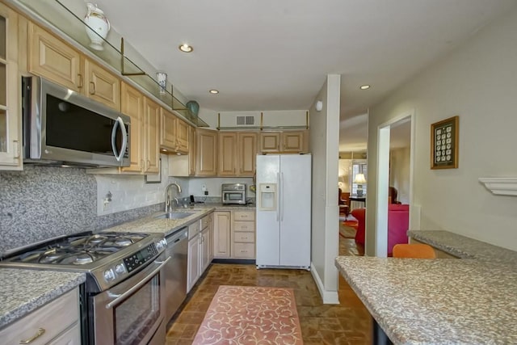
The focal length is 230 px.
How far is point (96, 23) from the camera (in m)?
1.53
